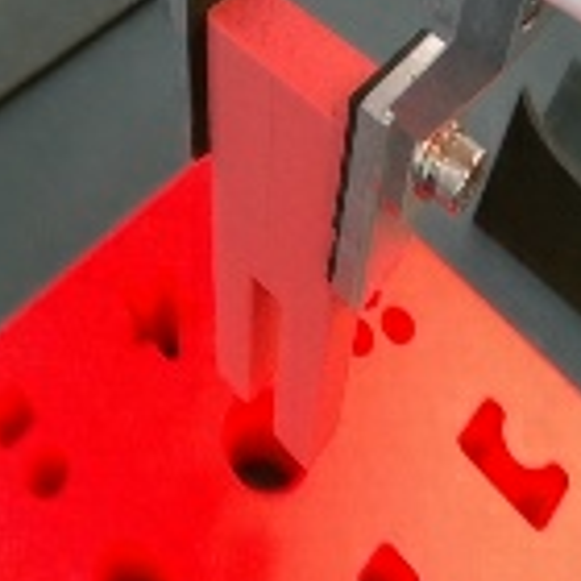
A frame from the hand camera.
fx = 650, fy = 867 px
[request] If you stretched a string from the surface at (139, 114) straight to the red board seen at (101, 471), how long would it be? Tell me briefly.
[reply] Around 21.4 centimetres.
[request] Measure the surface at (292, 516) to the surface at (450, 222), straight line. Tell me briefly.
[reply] 20.0 centimetres
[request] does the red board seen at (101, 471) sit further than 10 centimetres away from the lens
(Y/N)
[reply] Y.
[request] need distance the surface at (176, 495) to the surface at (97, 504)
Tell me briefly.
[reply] It's about 3.0 centimetres.
